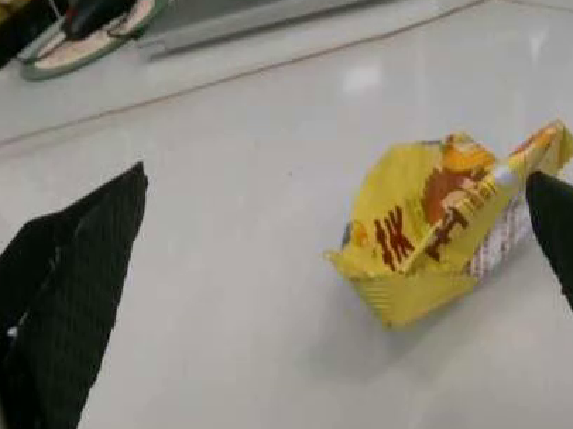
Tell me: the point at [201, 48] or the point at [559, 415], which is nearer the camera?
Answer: Of the point at [201, 48] and the point at [559, 415], the camera is closer to the point at [559, 415].
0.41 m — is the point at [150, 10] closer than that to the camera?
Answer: no
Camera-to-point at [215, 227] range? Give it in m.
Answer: The point at [215, 227] lies at roughly 0.271 m from the camera.
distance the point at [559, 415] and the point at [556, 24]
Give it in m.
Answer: As the crow flies, the point at [559, 415] to the point at [556, 24] is 0.224 m.
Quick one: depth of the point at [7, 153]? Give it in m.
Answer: The scene depth at the point at [7, 153] is 0.445 m.
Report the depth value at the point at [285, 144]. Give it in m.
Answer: From where the picture was taken, the point at [285, 144] is about 0.305 m away.
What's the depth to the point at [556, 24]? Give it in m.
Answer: The z-distance from the camera to the point at [556, 24] is 0.297 m.
